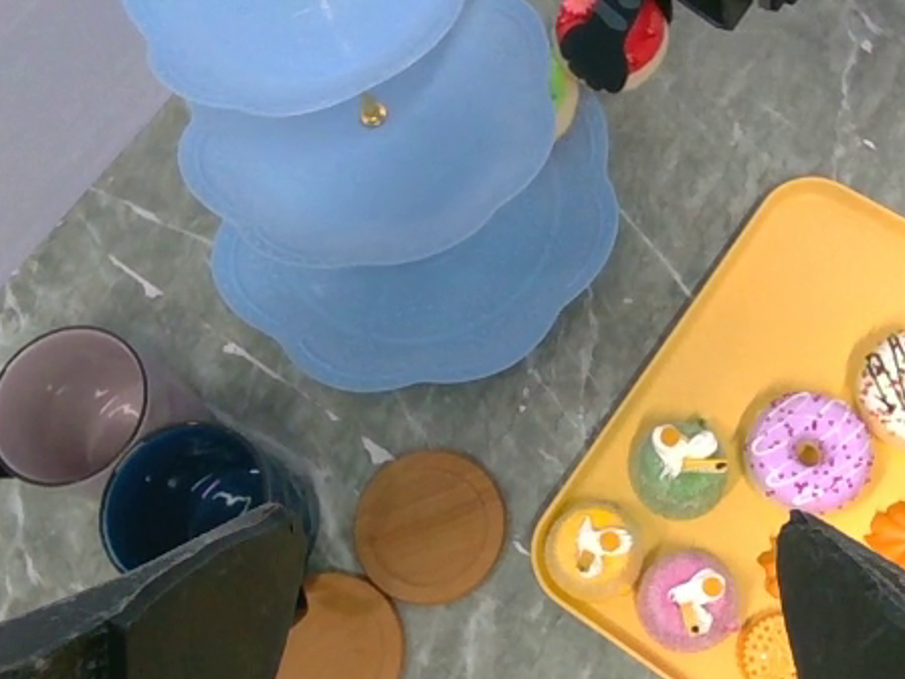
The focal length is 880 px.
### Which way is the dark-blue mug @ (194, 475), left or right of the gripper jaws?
left

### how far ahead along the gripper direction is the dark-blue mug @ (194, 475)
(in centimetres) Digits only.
20.2

